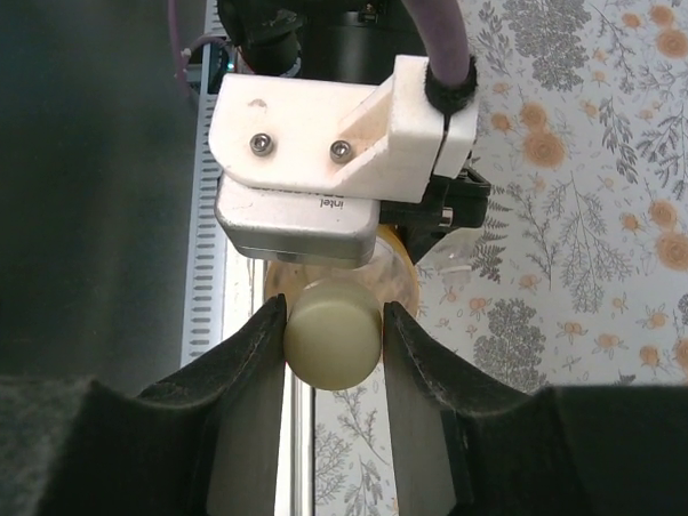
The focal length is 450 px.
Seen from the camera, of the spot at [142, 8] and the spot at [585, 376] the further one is the spot at [142, 8].
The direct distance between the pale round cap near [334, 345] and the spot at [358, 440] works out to 33 cm.
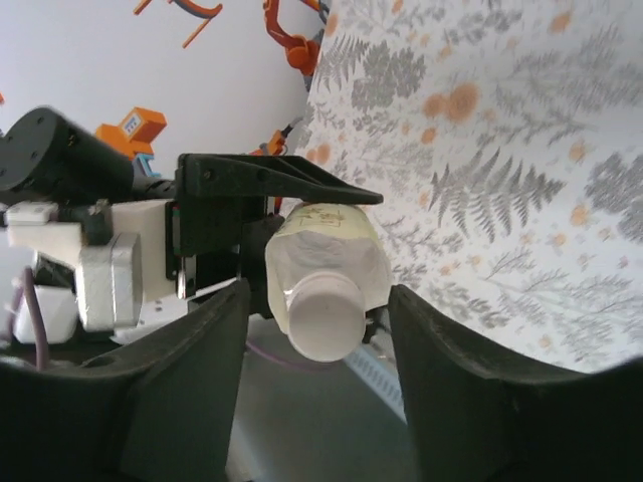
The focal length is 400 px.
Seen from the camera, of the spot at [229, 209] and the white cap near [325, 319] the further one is the spot at [229, 209].
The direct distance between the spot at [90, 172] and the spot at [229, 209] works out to 9 cm.
